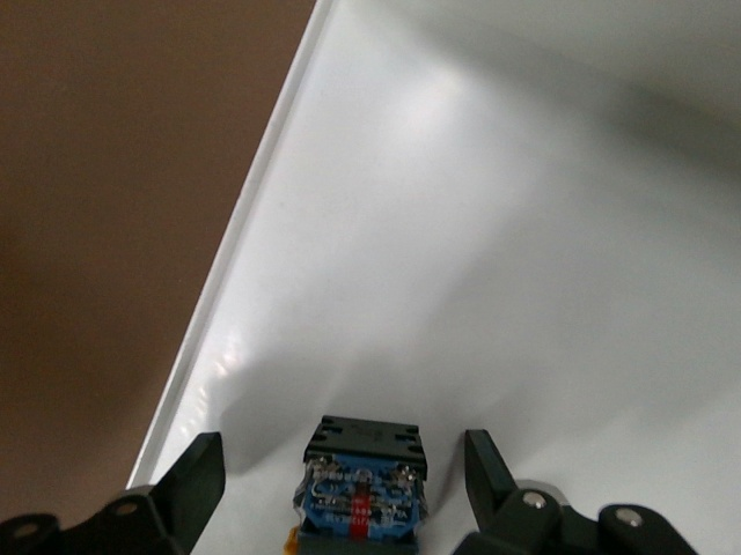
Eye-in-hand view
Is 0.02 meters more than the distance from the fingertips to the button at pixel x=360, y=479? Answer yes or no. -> no
